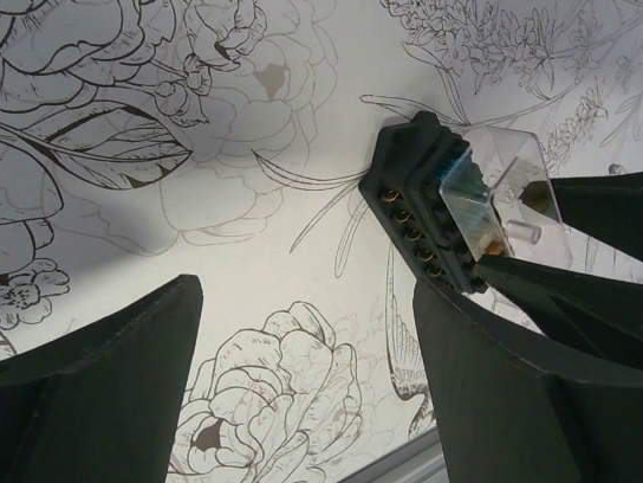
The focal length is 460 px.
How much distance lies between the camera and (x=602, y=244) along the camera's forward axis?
1.406 feet

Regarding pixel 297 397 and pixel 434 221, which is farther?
pixel 297 397

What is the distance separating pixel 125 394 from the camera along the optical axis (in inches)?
3.51

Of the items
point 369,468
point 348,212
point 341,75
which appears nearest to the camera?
point 341,75

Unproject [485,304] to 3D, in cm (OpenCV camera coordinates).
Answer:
(11.4, 4.4, 32.5)

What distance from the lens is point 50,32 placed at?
0.122 meters

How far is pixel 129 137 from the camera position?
0.472 ft

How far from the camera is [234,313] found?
192mm

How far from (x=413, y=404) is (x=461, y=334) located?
0.727 ft

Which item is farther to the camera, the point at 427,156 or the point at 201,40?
the point at 427,156

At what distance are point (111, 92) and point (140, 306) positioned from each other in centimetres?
6.8

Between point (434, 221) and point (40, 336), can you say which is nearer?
point (40, 336)

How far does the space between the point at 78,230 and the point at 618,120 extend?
0.396 meters

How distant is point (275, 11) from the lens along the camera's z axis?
160 millimetres

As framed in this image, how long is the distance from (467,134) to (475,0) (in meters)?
0.066

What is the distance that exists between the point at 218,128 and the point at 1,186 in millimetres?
68

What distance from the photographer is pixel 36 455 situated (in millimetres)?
60

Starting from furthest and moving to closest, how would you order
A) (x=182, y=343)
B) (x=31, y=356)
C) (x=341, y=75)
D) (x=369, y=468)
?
(x=369, y=468), (x=341, y=75), (x=182, y=343), (x=31, y=356)

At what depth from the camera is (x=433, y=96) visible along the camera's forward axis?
0.738 ft

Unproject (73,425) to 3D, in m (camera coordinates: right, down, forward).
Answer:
(-0.038, 0.028, 0.069)

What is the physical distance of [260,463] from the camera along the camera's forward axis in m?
0.232

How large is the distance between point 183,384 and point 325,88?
12.2 centimetres

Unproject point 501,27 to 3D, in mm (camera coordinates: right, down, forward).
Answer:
(95, -112, 241)
